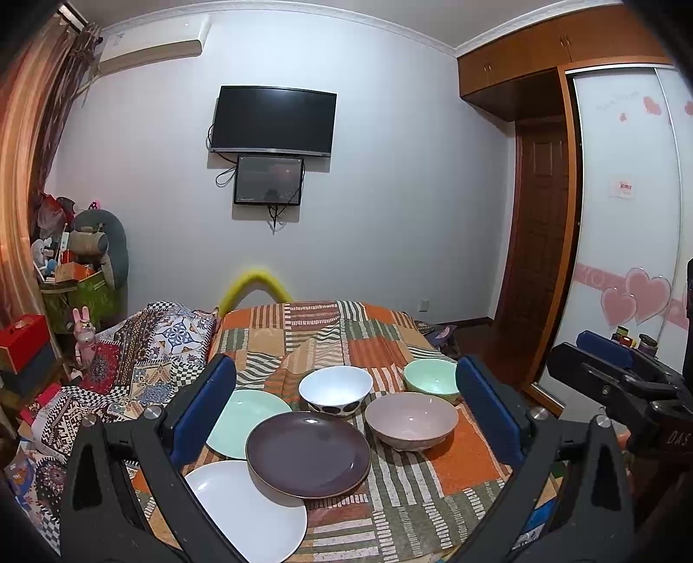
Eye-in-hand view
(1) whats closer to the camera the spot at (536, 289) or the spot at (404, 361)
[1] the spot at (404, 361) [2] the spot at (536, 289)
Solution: [1] the spot at (404, 361)
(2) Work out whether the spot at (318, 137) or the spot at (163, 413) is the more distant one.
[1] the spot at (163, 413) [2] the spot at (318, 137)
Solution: [2] the spot at (318, 137)
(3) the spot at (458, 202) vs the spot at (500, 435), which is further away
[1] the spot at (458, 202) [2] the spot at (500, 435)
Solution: [1] the spot at (458, 202)
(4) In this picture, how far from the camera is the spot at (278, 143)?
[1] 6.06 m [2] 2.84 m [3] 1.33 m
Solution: [3] 1.33 m
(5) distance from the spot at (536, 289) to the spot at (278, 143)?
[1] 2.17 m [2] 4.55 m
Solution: [1] 2.17 m
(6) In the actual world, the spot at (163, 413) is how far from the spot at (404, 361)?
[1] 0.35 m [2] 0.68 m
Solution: [2] 0.68 m
